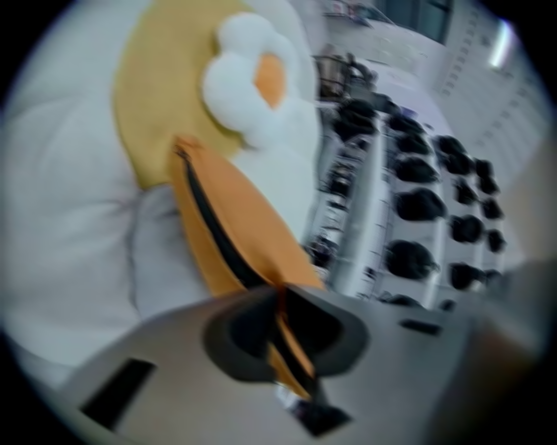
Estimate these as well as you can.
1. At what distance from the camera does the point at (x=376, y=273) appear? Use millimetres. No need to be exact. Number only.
872
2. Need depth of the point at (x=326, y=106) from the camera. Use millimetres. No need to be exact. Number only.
711
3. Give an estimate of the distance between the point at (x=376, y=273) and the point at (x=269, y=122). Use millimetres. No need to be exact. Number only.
1205
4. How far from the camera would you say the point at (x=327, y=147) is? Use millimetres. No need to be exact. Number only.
852
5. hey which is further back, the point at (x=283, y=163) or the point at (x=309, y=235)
point at (x=309, y=235)
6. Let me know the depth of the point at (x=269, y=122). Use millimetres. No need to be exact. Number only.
275
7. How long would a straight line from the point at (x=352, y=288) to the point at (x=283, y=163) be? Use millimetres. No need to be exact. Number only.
516
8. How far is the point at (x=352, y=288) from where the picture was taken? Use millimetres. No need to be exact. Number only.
428
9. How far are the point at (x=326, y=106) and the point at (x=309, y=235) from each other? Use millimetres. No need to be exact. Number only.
907
